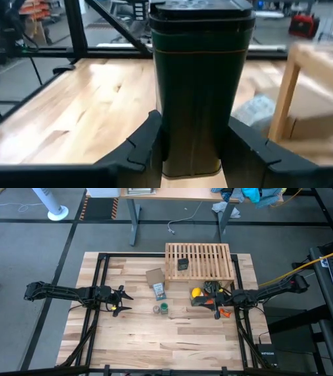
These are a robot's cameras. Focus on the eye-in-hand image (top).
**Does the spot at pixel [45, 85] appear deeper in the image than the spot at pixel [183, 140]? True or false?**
true

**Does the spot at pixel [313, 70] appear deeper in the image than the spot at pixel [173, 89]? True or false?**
true

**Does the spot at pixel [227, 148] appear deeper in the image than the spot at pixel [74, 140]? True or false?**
false

